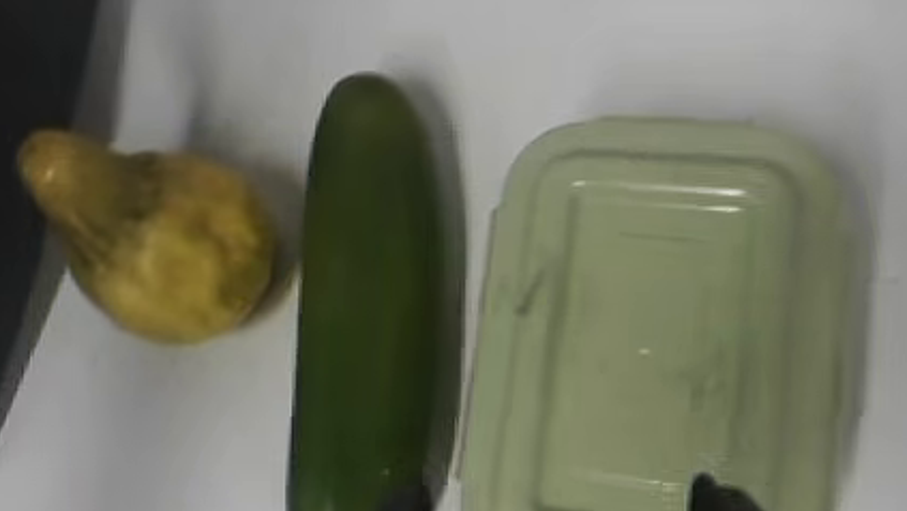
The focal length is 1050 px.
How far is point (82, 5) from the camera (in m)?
0.428
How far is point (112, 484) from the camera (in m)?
0.406
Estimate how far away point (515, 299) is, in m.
0.313
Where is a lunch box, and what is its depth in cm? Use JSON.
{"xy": [655, 368], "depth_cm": 30.0}
